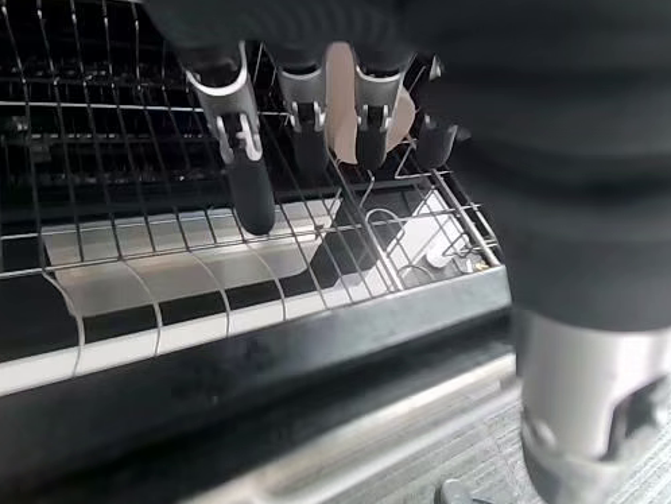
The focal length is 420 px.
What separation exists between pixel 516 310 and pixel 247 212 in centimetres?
10.5

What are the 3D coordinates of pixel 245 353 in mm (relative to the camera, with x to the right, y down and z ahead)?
(-35, 40, 169)

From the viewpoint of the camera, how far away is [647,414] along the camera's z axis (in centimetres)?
7.3

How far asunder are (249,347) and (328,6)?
13.4 cm

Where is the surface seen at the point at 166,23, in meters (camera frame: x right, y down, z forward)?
(-0.034, -0.046, 0.086)

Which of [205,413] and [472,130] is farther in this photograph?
[205,413]

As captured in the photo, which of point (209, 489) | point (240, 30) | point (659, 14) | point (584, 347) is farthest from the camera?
point (209, 489)

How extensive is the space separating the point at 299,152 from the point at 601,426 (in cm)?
13.9

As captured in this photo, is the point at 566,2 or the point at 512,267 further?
the point at 512,267

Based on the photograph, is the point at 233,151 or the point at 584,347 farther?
the point at 233,151

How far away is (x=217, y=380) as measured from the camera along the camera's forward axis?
6.32 inches

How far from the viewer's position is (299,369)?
0.173 m

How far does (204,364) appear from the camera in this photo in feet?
0.531

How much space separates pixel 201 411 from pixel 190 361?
0.018 meters

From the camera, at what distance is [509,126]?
5.9 centimetres

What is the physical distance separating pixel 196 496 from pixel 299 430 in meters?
0.040

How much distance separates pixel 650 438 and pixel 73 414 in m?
0.157

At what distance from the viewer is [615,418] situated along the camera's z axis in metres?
0.071

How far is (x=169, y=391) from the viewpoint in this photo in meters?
0.153

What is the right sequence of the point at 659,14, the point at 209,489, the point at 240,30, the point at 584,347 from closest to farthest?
the point at 659,14 → the point at 584,347 → the point at 240,30 → the point at 209,489

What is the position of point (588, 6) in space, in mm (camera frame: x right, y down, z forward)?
(30, -29, 47)

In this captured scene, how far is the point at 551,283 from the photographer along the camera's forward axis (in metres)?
0.066

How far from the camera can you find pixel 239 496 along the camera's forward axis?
0.481 ft
